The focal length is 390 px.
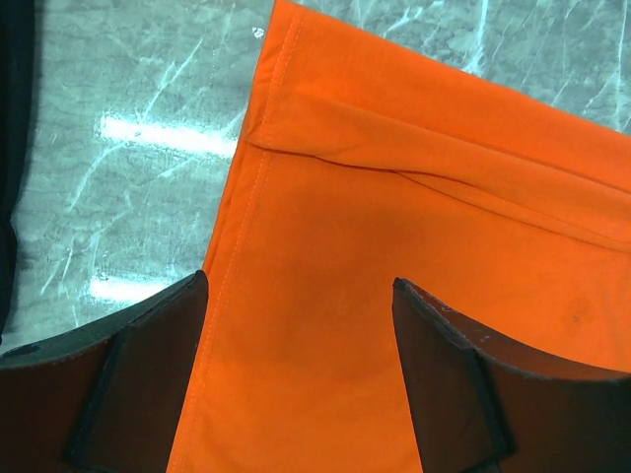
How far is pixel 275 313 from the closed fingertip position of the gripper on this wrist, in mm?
118

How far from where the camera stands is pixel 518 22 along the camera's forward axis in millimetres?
260

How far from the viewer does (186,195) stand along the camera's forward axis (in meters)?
0.244

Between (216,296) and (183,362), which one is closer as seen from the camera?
(183,362)

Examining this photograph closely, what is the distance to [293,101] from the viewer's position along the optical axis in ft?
0.778

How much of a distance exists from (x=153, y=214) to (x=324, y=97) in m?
0.130

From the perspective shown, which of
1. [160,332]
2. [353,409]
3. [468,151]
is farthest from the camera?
[353,409]

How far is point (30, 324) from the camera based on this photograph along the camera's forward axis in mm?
241

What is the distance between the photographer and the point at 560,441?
53 mm

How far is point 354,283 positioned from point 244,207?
91 millimetres

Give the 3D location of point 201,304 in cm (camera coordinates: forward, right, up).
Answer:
(14.5, -4.2, -2.5)

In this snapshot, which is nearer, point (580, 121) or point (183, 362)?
point (183, 362)

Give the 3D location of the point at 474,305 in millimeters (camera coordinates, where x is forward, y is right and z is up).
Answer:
(283, 118, -49)

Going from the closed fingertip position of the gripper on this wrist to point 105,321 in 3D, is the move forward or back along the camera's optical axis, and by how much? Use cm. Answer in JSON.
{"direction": "back", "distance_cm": 5.3}

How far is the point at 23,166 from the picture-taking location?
8.76 inches

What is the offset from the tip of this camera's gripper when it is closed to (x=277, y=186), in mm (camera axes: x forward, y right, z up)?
(98, -17, 51)

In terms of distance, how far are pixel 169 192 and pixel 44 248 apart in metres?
0.083

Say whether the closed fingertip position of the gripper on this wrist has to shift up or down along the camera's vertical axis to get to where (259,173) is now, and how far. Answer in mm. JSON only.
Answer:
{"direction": "up", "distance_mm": 59}

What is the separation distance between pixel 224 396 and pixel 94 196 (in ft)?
0.513

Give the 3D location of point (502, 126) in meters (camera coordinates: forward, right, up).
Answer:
(0.261, 0.129, 0.077)

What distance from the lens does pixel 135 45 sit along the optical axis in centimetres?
22.7

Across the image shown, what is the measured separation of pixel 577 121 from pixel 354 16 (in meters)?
0.173

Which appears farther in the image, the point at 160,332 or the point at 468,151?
the point at 468,151

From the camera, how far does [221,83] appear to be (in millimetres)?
237

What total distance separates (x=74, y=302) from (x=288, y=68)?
0.198 meters

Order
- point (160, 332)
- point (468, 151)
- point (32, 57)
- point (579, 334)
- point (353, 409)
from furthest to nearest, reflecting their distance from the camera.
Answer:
point (579, 334)
point (353, 409)
point (468, 151)
point (32, 57)
point (160, 332)

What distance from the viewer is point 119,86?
228 mm
